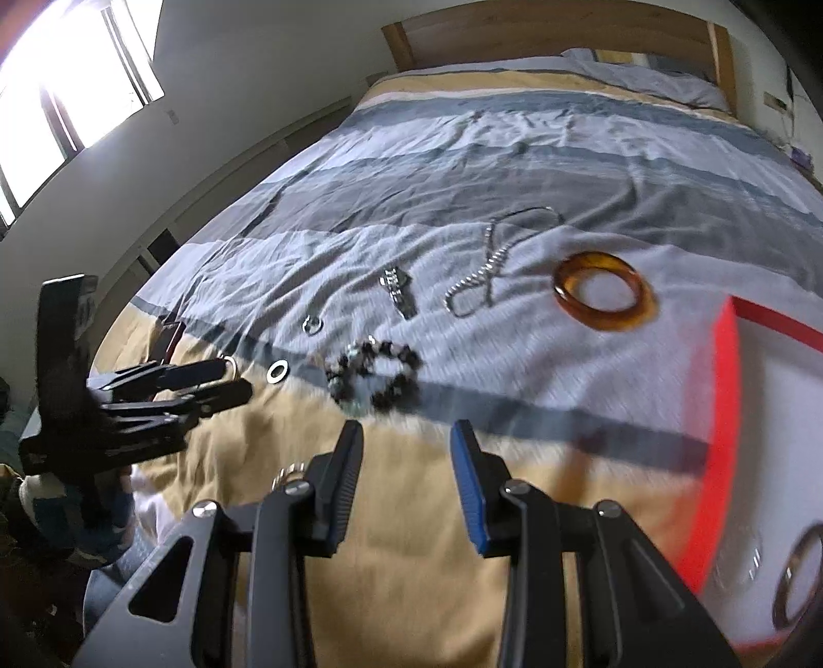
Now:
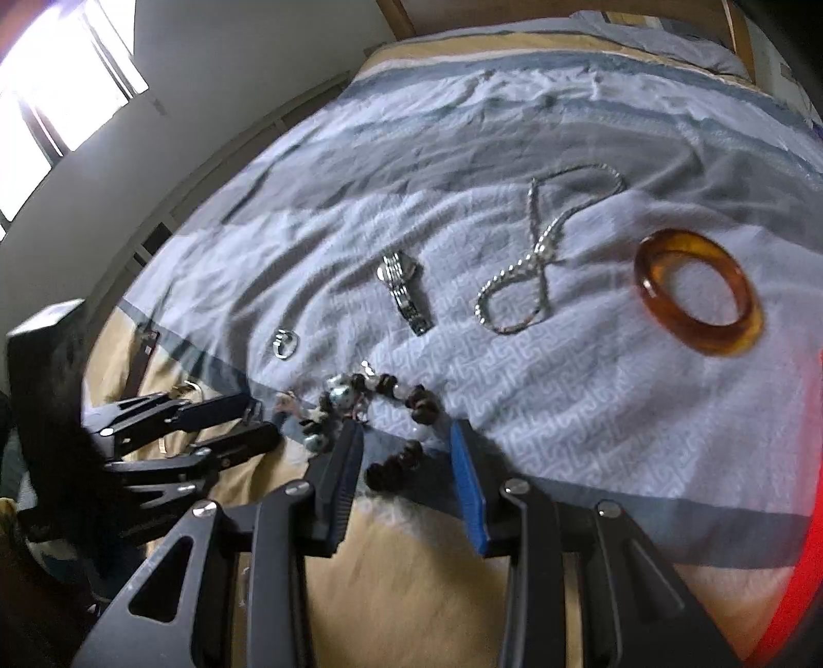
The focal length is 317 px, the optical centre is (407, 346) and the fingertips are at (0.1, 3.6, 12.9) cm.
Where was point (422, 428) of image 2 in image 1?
[407, 369]
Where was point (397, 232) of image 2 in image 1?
[395, 254]
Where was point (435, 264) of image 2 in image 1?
[420, 276]
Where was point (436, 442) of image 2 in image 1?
[416, 375]
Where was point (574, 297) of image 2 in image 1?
[508, 296]
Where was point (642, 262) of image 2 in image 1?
[556, 275]
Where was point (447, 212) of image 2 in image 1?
[430, 241]
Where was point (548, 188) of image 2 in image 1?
[502, 225]
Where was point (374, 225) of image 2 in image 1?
[377, 248]
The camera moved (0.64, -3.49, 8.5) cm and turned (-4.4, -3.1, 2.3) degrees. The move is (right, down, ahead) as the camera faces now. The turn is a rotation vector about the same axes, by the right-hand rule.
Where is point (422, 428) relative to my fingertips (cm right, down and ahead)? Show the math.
Same point in image 1: (407, 369)
Lens distortion: small
With the camera's turn undone = (407, 369) rotated by (4.4, 3.1, -2.3) degrees = (425, 344)
Disparity in y = 344 − 428 = -84 px
Pixels from centre = 344 − 346 = -2 px
Depth = (focal length × move down − pixels from centre × move ahead) ÷ disparity = (317 × (-3.49) − (-2) × 8.5) ÷ (-84) = (-1106.33 − (-17)) ÷ (-84) = -1089.33 ÷ (-84) = 13.0 cm
Right of the camera = (x − centre x) × depth ÷ focal length = (422 − 407) × 13.0 ÷ 317 = 0.6 cm
Down from the camera = (y − centre y) × depth ÷ focal length = (428 − 346) × 13.0 ÷ 317 = 3.4 cm
From the fingertips = (right, down, depth) − fingertips = (0.6, 3.4, 13.0) − (0.1, 3.6, 12.9) = (0.5, -0.2, 0.1) cm
Between the fingers? yes
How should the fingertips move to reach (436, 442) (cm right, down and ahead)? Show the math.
Same point in image 1: (416, 375)
Lens distortion: small
With the camera's turn undone = (416, 375) rotated by (4.4, 3.1, -2.3) degrees = (434, 350)
Disparity in y = 350 − 442 = -92 px
Pixels from centre = 350 − 346 = 4 px
Depth = (focal length × move down − pixels from centre × move ahead) ÷ disparity = (317 × (-3.49) − 4 × 8.5) ÷ (-92) = (-1106.33 − 34) ÷ (-92) = -1140.33 ÷ (-92) = 12.4 cm
Right of the camera ≈ 1.2 cm
Down from the camera ≈ 3.9 cm
From the fingertips = (right, down, depth) − fingertips = (1.2, 3.9, 12.4) − (0.1, 3.6, 12.9) = (1.1, 0.3, -0.5) cm
Between the fingers? yes
